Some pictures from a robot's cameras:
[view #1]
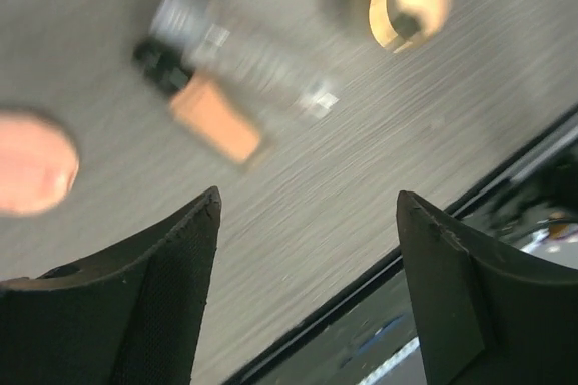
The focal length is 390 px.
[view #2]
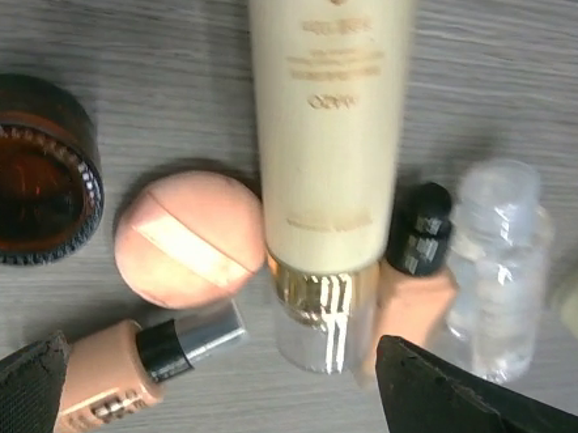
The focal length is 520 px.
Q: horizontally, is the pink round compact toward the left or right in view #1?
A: Left
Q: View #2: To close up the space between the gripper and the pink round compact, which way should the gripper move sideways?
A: Left
